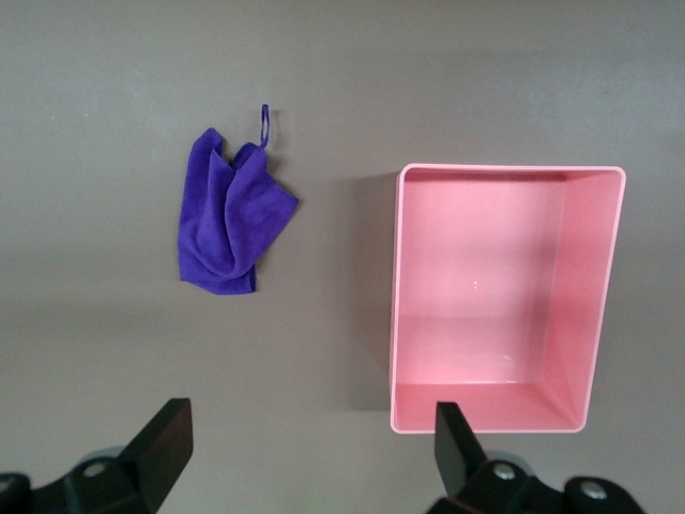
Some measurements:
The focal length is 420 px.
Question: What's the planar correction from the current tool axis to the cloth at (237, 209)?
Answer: left 11.8 cm; up 8.0 cm

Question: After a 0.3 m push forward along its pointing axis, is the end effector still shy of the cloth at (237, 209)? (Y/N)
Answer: Y

